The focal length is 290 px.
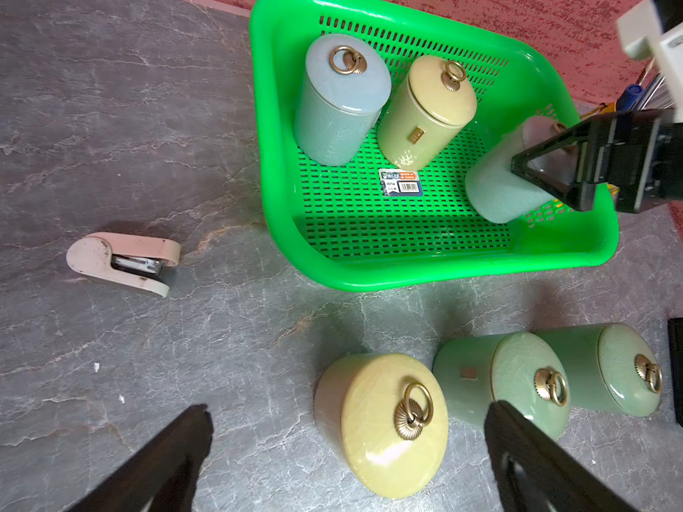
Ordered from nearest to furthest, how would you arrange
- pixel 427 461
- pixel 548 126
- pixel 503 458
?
pixel 503 458
pixel 427 461
pixel 548 126

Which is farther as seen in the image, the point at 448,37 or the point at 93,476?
the point at 448,37

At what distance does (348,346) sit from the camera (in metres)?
0.28

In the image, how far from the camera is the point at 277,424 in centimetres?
24.2

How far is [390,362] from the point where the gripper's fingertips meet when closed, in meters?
0.11

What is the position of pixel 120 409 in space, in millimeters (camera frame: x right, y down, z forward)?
(-161, 105, 215)

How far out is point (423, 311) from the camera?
31.5cm

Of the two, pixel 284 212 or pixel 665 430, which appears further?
pixel 665 430

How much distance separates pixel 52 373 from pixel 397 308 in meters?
0.28

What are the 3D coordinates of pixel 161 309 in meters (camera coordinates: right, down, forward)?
(-0.147, 0.041, 0.240)

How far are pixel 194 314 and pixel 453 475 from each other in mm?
278

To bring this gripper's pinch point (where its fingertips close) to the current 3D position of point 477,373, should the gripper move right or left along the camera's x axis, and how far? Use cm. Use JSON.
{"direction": "right", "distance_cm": 11.1}

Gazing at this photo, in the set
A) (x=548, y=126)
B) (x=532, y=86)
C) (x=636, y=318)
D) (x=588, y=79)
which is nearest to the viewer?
(x=548, y=126)

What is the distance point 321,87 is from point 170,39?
7.88 inches

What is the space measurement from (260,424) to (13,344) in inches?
7.13

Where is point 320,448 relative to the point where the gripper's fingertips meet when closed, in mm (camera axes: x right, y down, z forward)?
(-20, 104, 152)

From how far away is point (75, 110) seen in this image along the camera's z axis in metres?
0.26

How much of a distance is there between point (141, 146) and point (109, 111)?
0.140 feet

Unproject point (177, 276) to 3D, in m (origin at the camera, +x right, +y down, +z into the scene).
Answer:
(-0.140, 0.016, 0.250)

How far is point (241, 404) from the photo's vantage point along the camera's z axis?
23.9cm

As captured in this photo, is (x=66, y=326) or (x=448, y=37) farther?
(x=448, y=37)

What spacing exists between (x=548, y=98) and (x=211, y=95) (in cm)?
40.3

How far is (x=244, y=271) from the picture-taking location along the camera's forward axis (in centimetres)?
26.8

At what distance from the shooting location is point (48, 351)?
0.21 meters

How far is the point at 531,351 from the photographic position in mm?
231

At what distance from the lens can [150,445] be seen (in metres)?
0.07

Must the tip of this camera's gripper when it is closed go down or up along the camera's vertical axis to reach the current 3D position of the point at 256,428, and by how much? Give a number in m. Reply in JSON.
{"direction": "down", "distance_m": 0.082}
